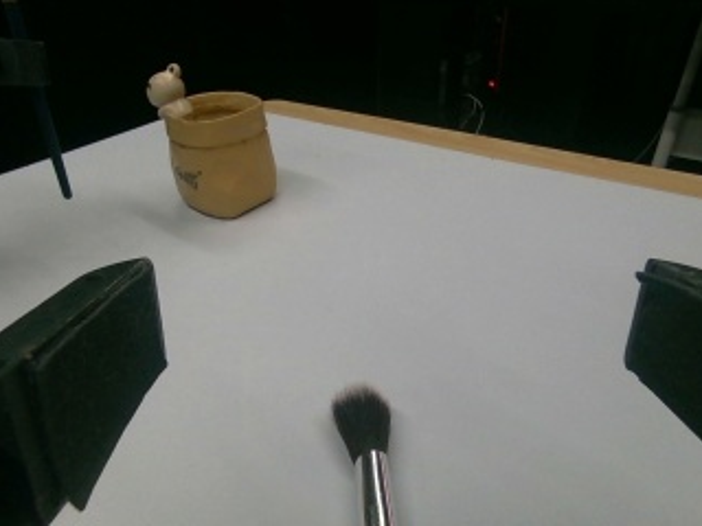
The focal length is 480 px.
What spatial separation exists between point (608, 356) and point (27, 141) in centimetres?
115.8

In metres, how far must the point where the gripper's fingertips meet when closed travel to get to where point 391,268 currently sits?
0.18

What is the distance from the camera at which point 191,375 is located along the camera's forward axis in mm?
233

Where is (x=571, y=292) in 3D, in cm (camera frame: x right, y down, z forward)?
(12.4, 1.7, 26.6)

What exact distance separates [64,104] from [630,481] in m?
1.22

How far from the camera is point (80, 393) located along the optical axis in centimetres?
6.4

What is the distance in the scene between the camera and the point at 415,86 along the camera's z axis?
151.1 centimetres

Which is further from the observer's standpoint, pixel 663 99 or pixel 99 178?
pixel 663 99

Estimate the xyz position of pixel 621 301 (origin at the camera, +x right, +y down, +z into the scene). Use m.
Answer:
(0.146, 0.021, 0.255)

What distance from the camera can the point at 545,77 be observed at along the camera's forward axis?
5.141ft

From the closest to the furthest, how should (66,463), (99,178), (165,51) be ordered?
(66,463) < (99,178) < (165,51)

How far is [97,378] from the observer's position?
0.07 meters

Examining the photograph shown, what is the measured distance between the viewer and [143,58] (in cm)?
117.2

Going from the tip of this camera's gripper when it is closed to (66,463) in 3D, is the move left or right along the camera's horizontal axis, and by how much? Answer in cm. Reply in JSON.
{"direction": "left", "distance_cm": 4.6}

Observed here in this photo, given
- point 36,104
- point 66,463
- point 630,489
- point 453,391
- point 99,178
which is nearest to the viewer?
point 66,463

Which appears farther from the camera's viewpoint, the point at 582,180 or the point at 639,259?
the point at 582,180

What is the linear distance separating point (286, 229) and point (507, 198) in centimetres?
16.9

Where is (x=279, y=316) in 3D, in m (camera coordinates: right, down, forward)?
(-0.040, 0.030, 0.266)

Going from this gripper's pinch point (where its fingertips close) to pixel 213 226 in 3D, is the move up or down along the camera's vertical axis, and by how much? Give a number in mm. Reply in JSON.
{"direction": "up", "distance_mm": 33}

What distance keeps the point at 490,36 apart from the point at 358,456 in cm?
195.0

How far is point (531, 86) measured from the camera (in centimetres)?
163.5

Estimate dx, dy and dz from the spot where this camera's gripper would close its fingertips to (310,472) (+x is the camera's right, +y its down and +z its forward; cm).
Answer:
(-2.5, 7.6, 7.4)

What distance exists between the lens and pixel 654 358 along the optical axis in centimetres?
8.3

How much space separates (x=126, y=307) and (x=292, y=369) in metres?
0.16

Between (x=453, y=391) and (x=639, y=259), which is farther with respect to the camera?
(x=639, y=259)

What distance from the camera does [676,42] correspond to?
51.23 inches
